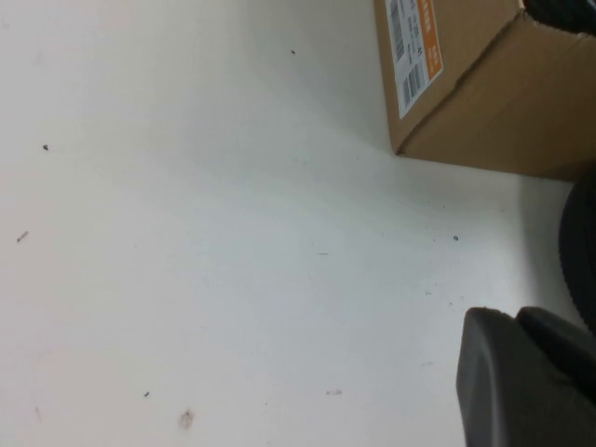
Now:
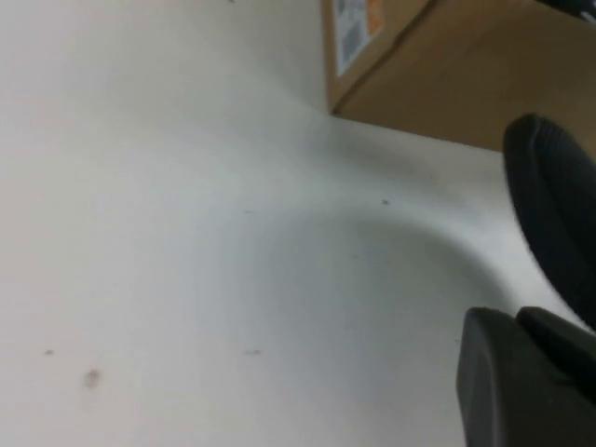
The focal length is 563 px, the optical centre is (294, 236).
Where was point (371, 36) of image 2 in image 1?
[431, 79]
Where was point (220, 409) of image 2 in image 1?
out of view
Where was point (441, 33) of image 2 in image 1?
[502, 73]
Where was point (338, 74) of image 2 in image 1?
[400, 117]
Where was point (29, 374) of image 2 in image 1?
[130, 416]
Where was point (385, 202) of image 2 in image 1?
[454, 238]
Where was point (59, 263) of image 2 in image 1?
[152, 310]
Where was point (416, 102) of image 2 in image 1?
[480, 139]
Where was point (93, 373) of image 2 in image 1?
[187, 415]
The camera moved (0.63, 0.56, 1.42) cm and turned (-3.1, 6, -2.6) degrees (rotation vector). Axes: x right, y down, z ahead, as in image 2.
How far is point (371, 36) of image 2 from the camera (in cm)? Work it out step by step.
Same point in image 1: (431, 79)
Lens distortion: small
With the camera's turn undone = (431, 79) rotated by (3.1, -6, 2.6) degrees = (379, 54)
Shift in y = 54 - 36 = 18 px
Pixels from centre = 54 - 236 = -182 px
Depth = (focal length * move down - pixels from centre * move ahead) / shift = (563 * 0.56 - (-182) * 1.42) / 18 = (315.28 - (-258.44)) / 18 = 573.72 / 18 = 31.9 cm
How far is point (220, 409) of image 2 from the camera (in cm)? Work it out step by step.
Same point in image 1: out of view, so can't triangulate
Depth ~ 26.6 cm
